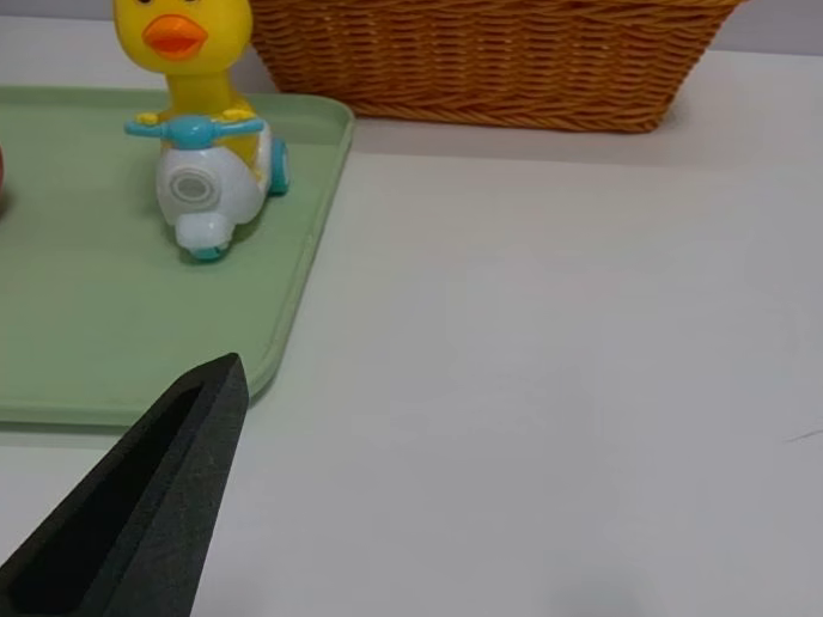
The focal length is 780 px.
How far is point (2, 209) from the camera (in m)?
0.362
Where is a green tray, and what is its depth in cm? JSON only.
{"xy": [38, 321], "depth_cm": 30.0}
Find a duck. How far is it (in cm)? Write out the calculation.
Pixel: (182, 13)
Opposite edges: (124, 51), (245, 46)
Apparent size = √((245 - 124)² + (51 - 46)²) = 121 px
Real size ≈ 4.4 cm
Depth = focal length · real size / apparent size = 780 · 4.4 / 121 = 28.4 cm
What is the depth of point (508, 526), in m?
0.237
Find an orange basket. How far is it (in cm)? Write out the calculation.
Pixel: (543, 52)
Opposite edges: (258, 53), (701, 53)
Apparent size = 701 - 258 = 443 px
Real size ≈ 24.0 cm
Depth = focal length · real size / apparent size = 780 · 24.0 / 443 = 42.3 cm
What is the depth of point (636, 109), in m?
0.437
